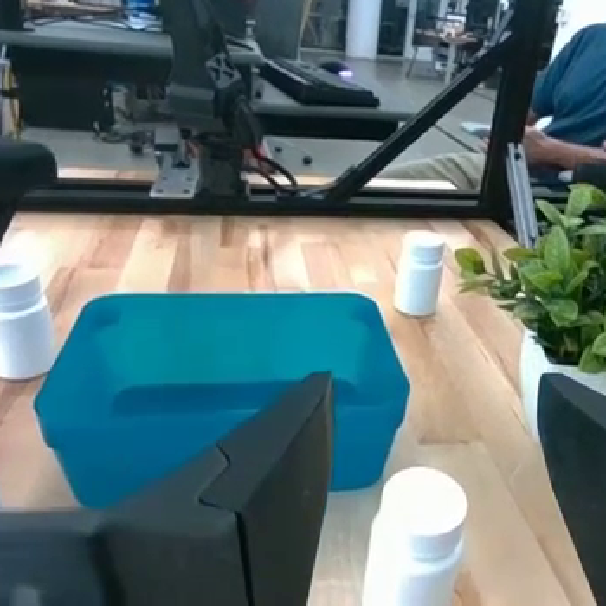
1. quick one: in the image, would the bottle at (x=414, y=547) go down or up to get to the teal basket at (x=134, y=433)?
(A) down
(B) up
(B) up
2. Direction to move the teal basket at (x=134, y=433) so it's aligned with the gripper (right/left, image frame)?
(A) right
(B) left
(A) right
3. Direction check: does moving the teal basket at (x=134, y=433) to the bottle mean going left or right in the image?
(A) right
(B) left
(A) right
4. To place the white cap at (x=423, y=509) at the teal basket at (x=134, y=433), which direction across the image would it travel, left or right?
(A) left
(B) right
(A) left
